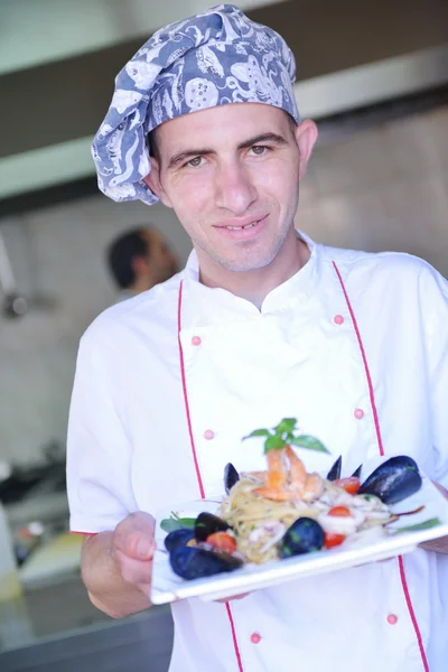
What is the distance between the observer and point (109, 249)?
14.3ft

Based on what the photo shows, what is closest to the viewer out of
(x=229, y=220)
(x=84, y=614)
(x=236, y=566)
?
(x=236, y=566)

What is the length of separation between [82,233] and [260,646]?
3332 millimetres

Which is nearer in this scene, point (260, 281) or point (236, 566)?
point (236, 566)

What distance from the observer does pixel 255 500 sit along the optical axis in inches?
44.3

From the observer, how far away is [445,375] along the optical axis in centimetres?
138

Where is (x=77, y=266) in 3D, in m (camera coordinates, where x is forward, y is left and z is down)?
(4.45, 0.72, -0.35)

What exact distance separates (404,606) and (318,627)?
13cm

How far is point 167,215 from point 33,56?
1.13 meters

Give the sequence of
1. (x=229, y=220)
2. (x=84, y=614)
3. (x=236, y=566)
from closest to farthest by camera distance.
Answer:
(x=236, y=566) → (x=229, y=220) → (x=84, y=614)

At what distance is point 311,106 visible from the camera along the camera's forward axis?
12.0ft

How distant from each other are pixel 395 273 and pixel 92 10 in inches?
79.8

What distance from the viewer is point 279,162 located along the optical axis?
4.46ft

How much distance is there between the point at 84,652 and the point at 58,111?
2.07 metres

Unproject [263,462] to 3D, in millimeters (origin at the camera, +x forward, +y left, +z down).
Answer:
(1302, -57, 182)

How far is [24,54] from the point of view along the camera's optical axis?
134 inches

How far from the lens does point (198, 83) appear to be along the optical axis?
135 centimetres

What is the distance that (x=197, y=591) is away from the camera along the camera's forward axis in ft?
3.12

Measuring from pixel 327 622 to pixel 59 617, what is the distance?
2.13 m

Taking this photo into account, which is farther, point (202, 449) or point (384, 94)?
point (384, 94)

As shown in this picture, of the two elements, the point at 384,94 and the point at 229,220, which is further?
the point at 384,94

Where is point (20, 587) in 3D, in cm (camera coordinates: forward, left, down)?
(364, 82, 102)

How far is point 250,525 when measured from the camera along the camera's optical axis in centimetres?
108
